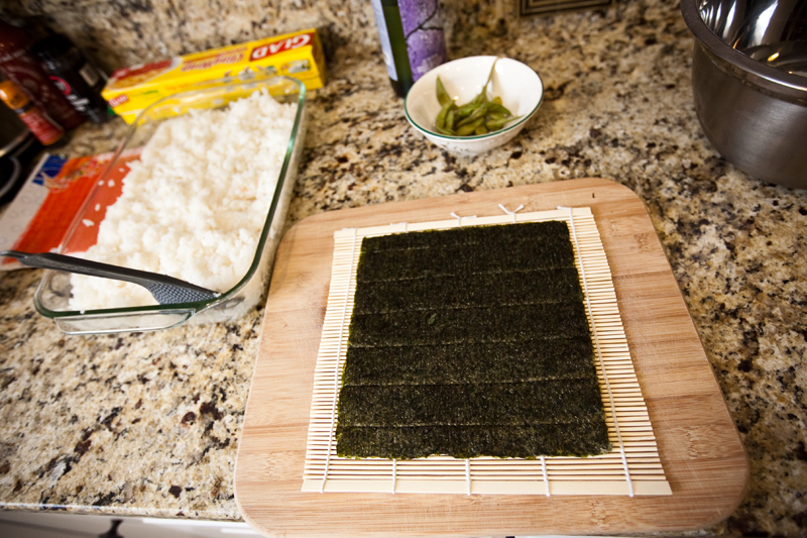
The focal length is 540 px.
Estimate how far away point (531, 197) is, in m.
0.514
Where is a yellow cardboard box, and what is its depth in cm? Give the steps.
Pixel: (216, 69)
Opposite edges: (101, 93), (321, 48)
Apparent size = √((321 - 101)² + (93 - 48)²) = 225 px
True size ≈ 27.9 cm
Distance = focal length · true size / apparent size = 540 · 27.9 / 225 = 67.0 cm
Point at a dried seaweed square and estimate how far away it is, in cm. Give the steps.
Pixel: (469, 348)
Opposite edges: (348, 354), (590, 340)
Apparent size = √((590 - 348)² + (354 - 340)²) = 242 px
True size ≈ 19.4 cm
Distance = focal length · true size / apparent size = 540 · 19.4 / 242 = 43.3 cm
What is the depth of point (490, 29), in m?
0.679
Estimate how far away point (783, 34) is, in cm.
49.4
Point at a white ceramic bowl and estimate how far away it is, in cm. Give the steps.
Pixel: (467, 88)
Opposite edges: (406, 112), (543, 86)
Apparent size = √((543 - 406)² + (112 - 86)²) = 139 px
True size ≈ 14.8 cm
Distance = focal length · true size / apparent size = 540 · 14.8 / 139 = 57.5 cm
